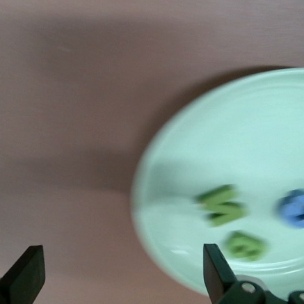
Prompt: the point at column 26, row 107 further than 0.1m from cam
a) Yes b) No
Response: a) Yes

